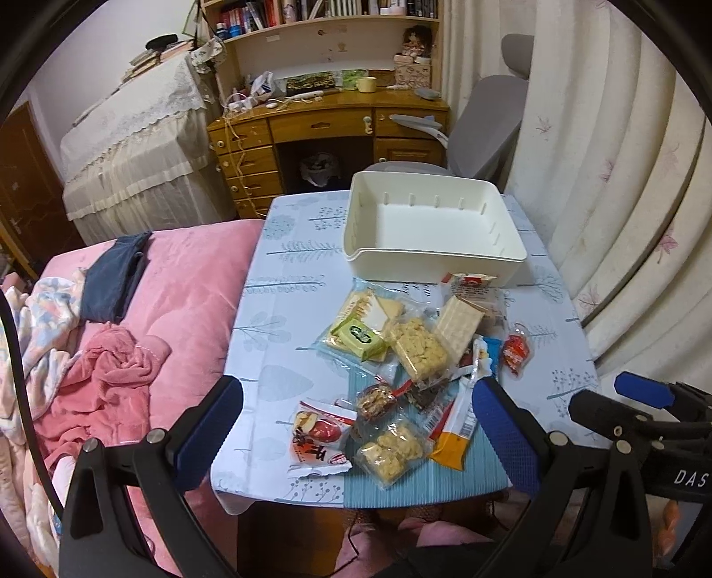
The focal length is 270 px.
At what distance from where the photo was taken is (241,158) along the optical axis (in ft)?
3.904

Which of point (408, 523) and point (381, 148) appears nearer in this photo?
point (408, 523)

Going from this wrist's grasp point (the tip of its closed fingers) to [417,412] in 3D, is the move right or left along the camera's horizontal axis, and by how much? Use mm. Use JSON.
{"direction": "right", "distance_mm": 85}

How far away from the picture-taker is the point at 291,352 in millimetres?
416

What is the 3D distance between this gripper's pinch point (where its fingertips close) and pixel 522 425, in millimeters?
81

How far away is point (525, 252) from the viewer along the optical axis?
1.286ft

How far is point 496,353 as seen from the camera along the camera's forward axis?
35.6cm

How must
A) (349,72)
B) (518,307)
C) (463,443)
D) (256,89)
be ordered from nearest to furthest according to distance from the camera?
1. (463,443)
2. (518,307)
3. (256,89)
4. (349,72)

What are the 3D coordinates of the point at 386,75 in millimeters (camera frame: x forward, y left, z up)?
(1192, -190, 1326)

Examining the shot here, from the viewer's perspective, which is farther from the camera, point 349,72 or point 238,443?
point 349,72

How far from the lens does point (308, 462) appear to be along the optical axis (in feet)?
0.914

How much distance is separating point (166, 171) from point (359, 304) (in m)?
1.421

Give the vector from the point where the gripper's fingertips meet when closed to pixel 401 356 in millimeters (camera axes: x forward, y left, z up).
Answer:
(219, -62, -37)

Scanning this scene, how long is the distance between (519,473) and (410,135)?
1.330m

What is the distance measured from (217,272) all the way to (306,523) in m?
0.880

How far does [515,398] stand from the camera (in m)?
0.347

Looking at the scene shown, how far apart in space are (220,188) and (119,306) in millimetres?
1002

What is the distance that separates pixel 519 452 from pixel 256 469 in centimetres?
36.1

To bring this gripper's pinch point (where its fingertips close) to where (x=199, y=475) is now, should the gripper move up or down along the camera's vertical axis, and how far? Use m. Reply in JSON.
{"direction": "down", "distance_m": 0.024}

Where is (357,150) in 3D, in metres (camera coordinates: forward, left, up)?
(1.581, -0.017, 0.976)

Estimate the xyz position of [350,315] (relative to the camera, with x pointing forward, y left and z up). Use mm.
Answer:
(413, 5, -21)

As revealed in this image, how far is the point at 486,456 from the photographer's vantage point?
12.02 inches

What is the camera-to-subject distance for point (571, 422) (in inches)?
12.06

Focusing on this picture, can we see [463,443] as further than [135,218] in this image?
No

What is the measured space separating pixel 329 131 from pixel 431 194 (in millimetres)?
806

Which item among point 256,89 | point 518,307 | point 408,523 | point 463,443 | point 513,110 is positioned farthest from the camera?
point 256,89

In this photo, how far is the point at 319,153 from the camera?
1.623 metres
